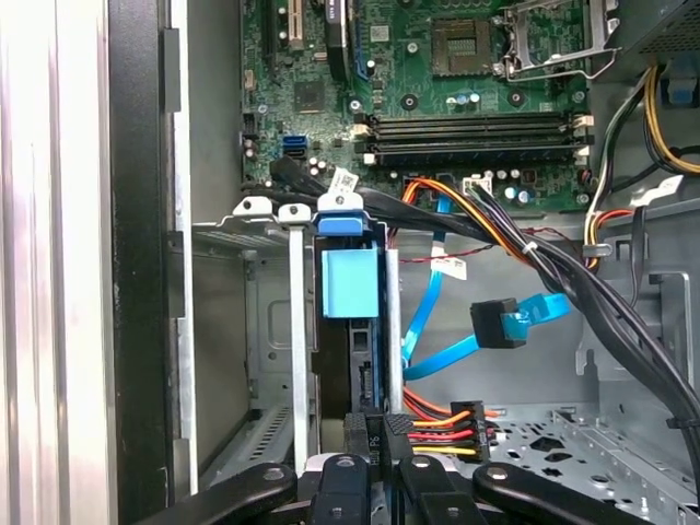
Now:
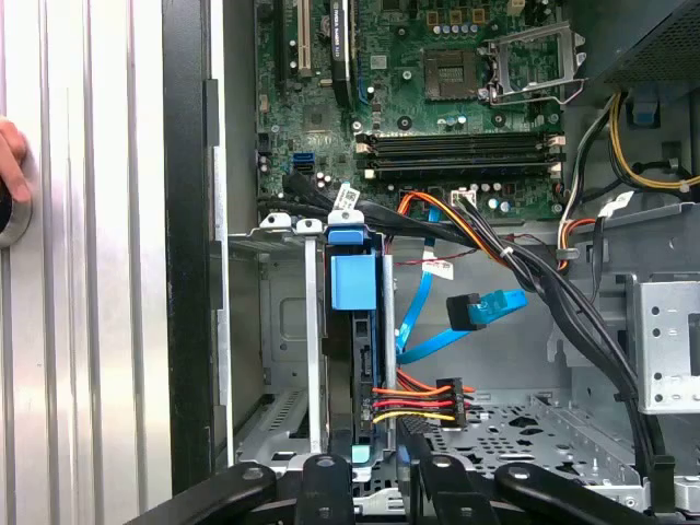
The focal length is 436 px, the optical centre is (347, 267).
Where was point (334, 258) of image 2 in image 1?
[325, 253]
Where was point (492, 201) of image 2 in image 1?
[509, 191]
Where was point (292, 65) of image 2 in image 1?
[282, 35]
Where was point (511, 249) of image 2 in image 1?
[535, 245]
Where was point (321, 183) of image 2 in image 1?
[314, 169]
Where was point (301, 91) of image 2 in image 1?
[292, 66]
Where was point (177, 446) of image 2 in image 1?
[126, 492]
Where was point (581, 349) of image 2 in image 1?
[623, 361]
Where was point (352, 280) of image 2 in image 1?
[349, 280]
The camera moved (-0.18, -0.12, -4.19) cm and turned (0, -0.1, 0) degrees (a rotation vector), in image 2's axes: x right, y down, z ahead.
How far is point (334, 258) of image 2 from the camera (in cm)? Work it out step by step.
In image 1: (325, 253)
Lens distortion: small
Corrected for the turn = (325, 253) rotated by (0, 0.1, 0) degrees = (326, 253)
Parallax in x = 326 - 334 = -8 px, too small to triangulate
Depth ≈ 20.7 cm
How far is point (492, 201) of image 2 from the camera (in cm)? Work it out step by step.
In image 1: (509, 191)
Lens distortion: small
Corrected for the turn = (509, 191) rotated by (0, 0.1, 0) degrees = (510, 191)
Parallax in x = 510 - 492 = 18 px
Pixels from centre = 510 - 347 = 163 px
Depth = (focal length * move right - pixels from centre * move ahead) / parallax = (436 * (-0.18) - 163 * (-4.19)) / 18 = (-78.48 - (-682.97)) / 18 = 604.49 / 18 = 33.6 cm
